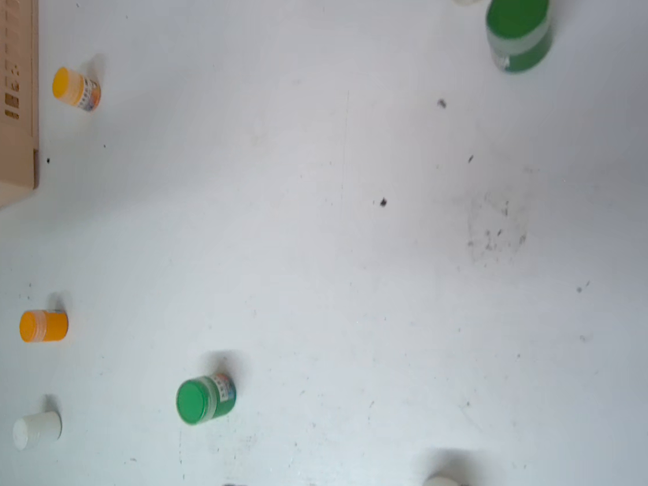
Q: How wide should I open the fingers to get around the green can located at <205, 396>?
A: 3.1 cm.
Q: What's the range from the camera to the green can located at <205, 396>?
A: 29.7 cm.
